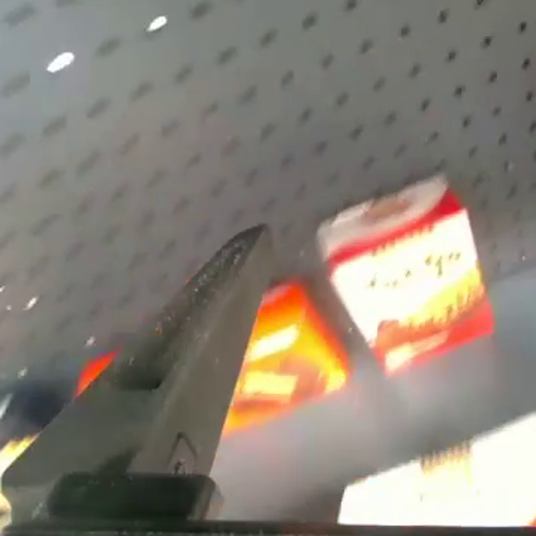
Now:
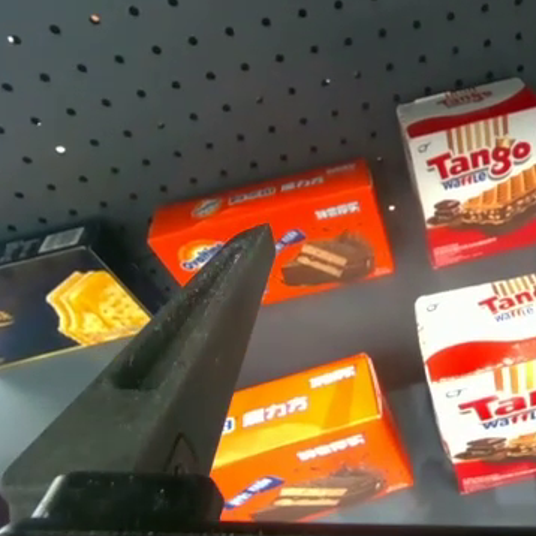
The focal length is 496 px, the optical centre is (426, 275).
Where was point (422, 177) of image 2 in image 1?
[354, 302]
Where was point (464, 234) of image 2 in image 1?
[413, 336]
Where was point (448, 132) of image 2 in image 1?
[374, 253]
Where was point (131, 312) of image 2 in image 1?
hidden
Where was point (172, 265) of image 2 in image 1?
hidden
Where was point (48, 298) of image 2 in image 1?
out of view
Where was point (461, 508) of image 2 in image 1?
out of view
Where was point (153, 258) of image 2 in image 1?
hidden
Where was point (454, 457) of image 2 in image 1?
out of view
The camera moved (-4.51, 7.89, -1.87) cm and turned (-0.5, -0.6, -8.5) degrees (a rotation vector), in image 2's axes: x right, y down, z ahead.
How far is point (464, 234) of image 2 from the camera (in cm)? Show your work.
Same point in image 1: (413, 336)
Lens distortion: small
Corrected for the turn = (413, 336) rotated by (0.5, 0.6, 8.5) degrees = (410, 329)
Disparity in y = 329 - 234 = 95 px
Pixels from centre = 329 - 275 = 54 px
Depth = (focal length * move down - pixels from centre * move ahead) / disparity = (496 * 7.89 - 54 * (-1.87)) / 95 = (3913.44 - (-100.98)) / 95 = 4014.42 / 95 = 42.3 cm
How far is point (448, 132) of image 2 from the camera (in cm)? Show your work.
Same point in image 1: (374, 253)
Lens distortion: small
Corrected for the turn = (374, 253) rotated by (0.5, 0.6, 8.5) degrees = (383, 242)
Disparity in y = 242 - 132 = 110 px
Pixels from centre = 242 - 275 = -33 px
Depth = (focal length * move down - pixels from centre * move ahead) / disparity = (496 * 7.89 - (-33) * (-1.87)) / 110 = (3913.44 - 61.71) / 110 = 3851.73 / 110 = 35.0 cm
